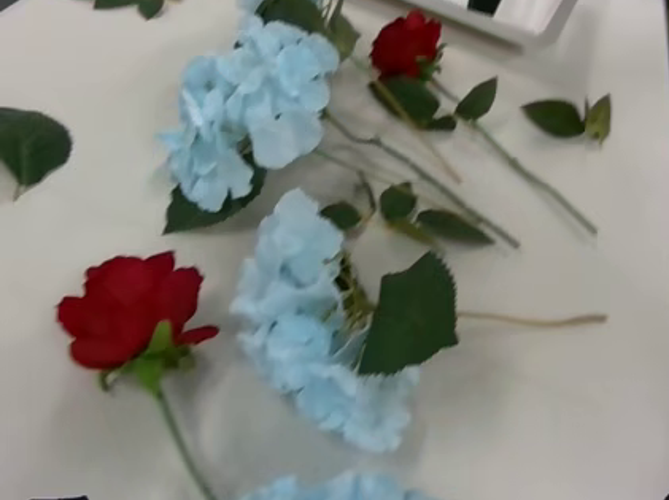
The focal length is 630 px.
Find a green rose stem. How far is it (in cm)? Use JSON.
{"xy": [377, 142], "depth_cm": 62.1}
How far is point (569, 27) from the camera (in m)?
0.877
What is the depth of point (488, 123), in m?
0.685
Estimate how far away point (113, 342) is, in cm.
37.3
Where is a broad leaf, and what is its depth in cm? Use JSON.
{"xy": [420, 311], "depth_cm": 36.1}
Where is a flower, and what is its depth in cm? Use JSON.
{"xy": [118, 311], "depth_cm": 37.3}
